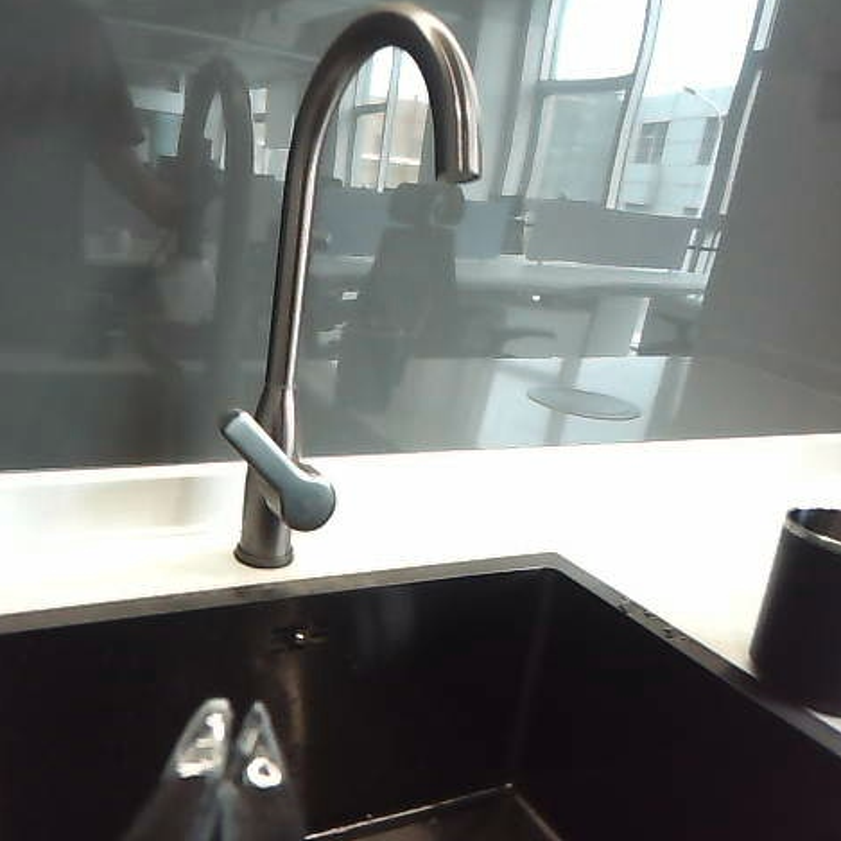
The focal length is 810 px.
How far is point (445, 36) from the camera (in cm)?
42.4
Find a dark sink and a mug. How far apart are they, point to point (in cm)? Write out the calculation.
Dark sink: pixel (443, 680), depth: about 63.9 cm
Mug: pixel (820, 606), depth: about 50.5 cm
Offset across the image: about 22.9 cm
Depth offset = 63.9 - 50.5 = 13.4 cm
Straight-line distance = sqrt(offset across the image^2 + depth offset^2) = sqrt(22.9^2 + 13.4^2) = 26.5 cm
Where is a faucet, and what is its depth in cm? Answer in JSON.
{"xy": [280, 393], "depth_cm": 59.9}
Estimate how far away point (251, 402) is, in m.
0.694
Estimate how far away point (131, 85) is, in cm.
58.7
